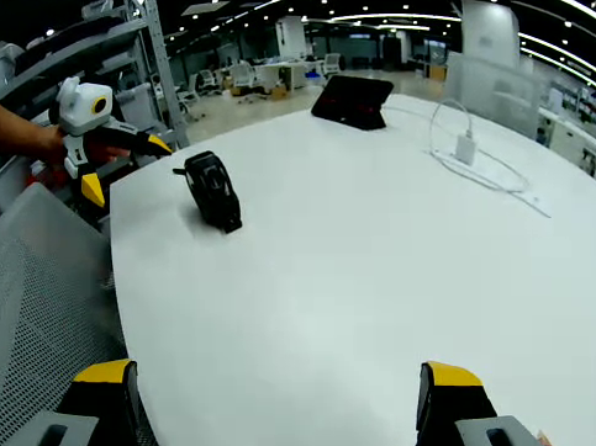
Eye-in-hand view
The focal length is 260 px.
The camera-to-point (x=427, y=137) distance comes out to 53.6 cm.
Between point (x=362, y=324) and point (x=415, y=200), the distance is 21.1 cm.
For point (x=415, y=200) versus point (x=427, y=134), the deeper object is point (x=427, y=134).
